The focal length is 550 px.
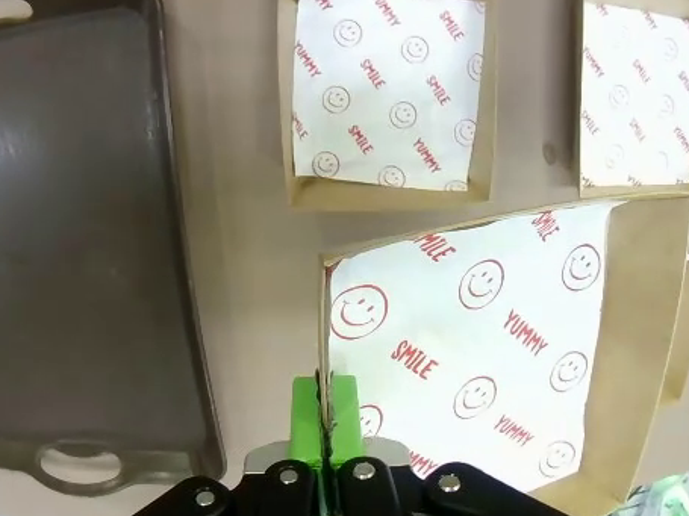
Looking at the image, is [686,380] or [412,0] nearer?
[412,0]

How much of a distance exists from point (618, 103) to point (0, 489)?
2.164 feet

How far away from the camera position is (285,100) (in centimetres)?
34.5

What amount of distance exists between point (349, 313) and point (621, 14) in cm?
33.3

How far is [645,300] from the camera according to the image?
0.181 m

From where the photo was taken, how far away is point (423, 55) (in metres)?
0.341

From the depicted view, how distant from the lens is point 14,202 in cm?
35.3

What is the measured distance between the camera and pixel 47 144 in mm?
342

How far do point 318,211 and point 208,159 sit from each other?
83 millimetres

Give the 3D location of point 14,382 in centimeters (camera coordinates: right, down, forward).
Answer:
(-28.3, 10.9, 40.6)

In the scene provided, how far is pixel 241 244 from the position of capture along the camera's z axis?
14.98 inches

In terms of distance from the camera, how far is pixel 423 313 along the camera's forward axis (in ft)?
0.514

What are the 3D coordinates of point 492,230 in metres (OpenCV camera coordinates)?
(0.044, -0.008, 0.159)

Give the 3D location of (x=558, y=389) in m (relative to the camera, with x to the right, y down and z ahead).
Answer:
(0.079, 0.049, 0.189)

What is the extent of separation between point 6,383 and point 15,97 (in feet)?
0.801

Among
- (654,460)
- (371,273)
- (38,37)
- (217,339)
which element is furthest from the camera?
(654,460)

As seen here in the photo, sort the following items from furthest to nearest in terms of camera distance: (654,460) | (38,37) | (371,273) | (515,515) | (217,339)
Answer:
1. (654,460)
2. (217,339)
3. (38,37)
4. (371,273)
5. (515,515)

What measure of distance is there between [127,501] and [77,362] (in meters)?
0.156

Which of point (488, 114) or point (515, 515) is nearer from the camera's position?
point (515, 515)

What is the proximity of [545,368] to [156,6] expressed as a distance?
29.4cm

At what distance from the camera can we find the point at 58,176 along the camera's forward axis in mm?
350

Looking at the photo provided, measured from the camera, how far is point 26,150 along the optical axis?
0.342 m

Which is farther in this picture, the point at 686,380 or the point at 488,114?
the point at 686,380
